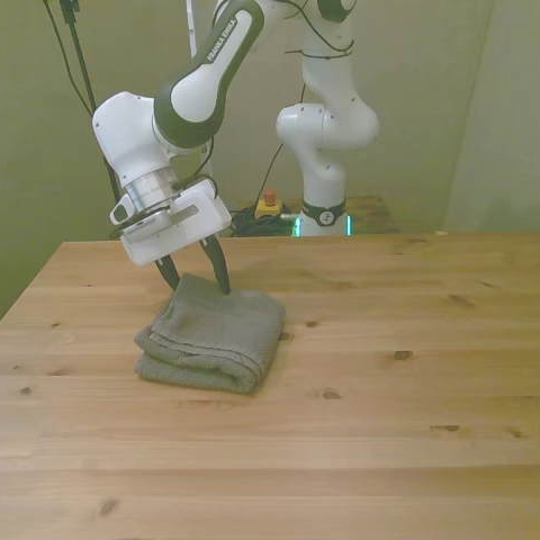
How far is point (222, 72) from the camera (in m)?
0.634
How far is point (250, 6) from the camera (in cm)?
66.3
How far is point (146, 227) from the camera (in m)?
0.734
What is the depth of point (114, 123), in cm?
65.9
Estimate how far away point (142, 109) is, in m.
0.690
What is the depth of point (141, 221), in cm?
72.3
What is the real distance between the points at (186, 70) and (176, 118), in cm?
7.3
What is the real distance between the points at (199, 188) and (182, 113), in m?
0.114
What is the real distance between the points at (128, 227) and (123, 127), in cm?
16.1
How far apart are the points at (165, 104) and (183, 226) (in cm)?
18.6
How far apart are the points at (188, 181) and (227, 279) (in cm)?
17.0
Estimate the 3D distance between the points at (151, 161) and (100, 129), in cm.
8.6
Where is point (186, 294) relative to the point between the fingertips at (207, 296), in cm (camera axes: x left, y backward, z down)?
3.9, -1.7, -0.3
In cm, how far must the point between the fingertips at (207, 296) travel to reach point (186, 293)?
4.4
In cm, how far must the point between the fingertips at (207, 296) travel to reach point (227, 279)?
5.2
